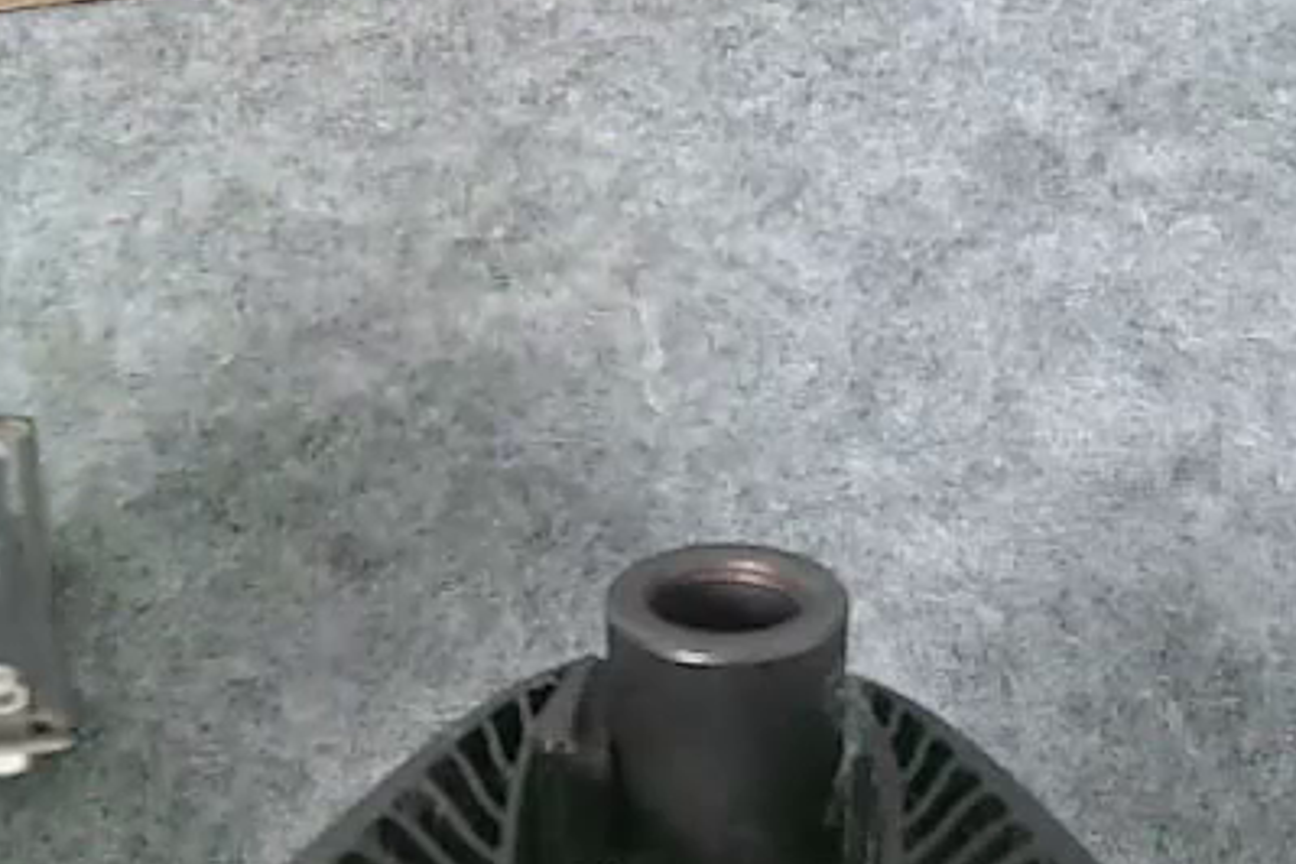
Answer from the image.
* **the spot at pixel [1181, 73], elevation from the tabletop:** 0.00 m
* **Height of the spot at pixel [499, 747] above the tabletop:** 0.10 m
